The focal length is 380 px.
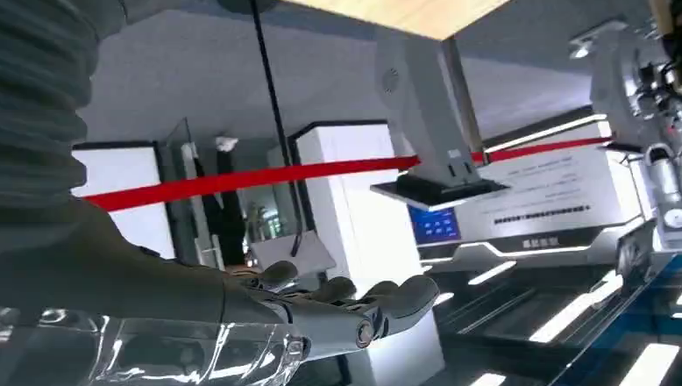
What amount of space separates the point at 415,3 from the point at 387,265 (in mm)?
3066

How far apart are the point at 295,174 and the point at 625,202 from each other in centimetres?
452.1

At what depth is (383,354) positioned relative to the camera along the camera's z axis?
321.0 centimetres

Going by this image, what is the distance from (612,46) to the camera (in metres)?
3.11

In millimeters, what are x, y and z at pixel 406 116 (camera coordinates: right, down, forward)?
(264, -311, 1540)

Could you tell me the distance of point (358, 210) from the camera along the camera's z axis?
338.6 cm

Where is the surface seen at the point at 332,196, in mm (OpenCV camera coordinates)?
(-74, 27, 3288)

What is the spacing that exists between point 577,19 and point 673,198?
1.69 m

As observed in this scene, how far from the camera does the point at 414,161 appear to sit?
1558 millimetres

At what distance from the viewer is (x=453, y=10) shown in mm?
556

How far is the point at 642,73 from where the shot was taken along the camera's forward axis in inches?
73.18

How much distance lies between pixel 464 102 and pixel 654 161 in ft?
3.08

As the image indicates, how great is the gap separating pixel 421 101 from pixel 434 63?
21.6 cm

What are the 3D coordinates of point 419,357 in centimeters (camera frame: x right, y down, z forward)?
(71.4, 150.1, 342.4)

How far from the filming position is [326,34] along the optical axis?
211.5 centimetres

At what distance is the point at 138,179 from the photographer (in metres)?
2.79

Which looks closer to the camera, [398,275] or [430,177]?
[430,177]

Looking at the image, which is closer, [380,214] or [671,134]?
[671,134]

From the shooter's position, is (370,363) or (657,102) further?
(370,363)

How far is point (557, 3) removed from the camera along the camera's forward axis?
8.016 ft

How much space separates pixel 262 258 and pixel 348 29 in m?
1.37
